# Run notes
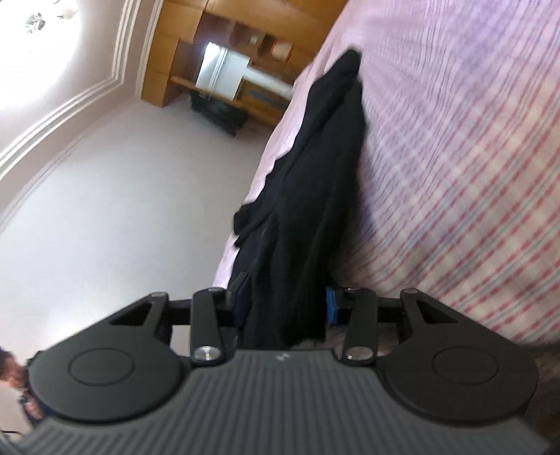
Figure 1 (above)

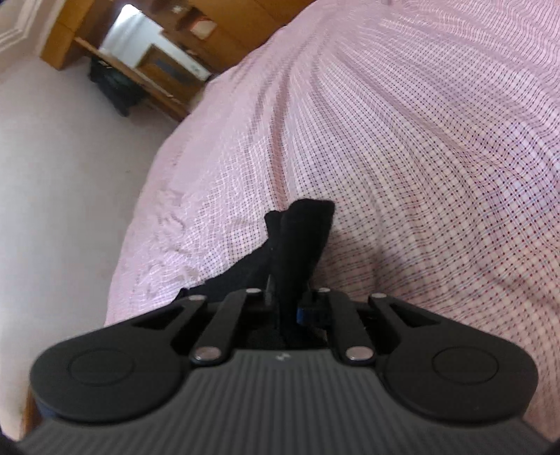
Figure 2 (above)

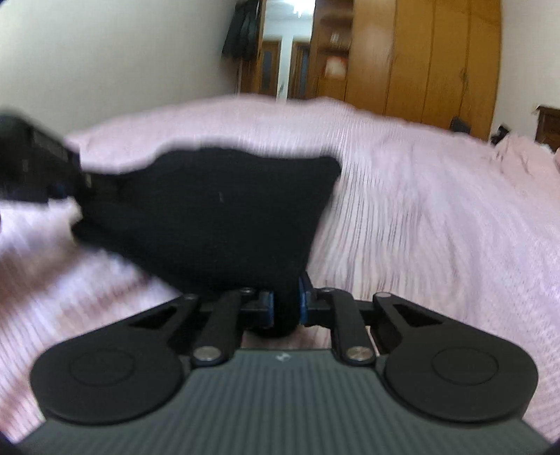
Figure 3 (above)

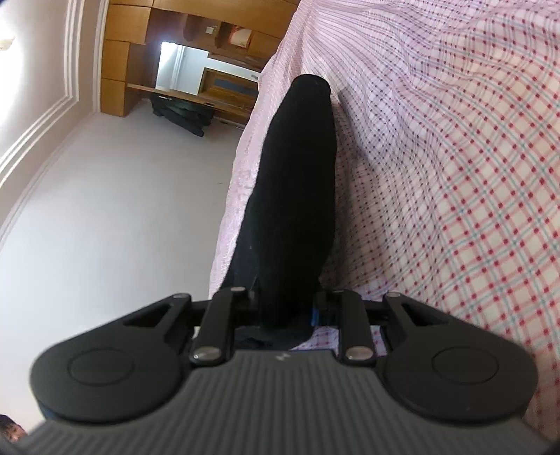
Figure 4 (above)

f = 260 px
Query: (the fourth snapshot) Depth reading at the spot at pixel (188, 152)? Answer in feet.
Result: It's 12 feet away.
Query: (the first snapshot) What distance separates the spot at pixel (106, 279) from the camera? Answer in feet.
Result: The camera is 6 feet from the spot at pixel (106, 279).
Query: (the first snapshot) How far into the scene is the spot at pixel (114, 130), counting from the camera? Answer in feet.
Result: Approximately 11 feet.
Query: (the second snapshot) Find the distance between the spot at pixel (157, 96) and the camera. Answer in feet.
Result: I'd say 10 feet.
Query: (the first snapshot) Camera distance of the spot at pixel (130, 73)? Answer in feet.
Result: Approximately 11 feet.
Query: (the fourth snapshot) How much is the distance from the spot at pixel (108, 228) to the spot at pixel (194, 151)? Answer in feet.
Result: That's roughly 6 feet.
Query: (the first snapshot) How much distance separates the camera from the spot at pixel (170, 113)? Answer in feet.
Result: 13 feet.
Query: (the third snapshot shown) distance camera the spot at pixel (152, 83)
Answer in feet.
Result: About 7 feet from the camera.
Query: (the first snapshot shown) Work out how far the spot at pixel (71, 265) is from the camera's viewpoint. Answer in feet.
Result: Maybe 6 feet.
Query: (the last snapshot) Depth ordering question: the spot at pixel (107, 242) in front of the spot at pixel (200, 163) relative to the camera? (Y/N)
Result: Y
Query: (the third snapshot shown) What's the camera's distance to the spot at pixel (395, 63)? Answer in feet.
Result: Close to 8 feet.
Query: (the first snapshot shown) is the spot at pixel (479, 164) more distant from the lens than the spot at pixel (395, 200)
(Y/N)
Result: N
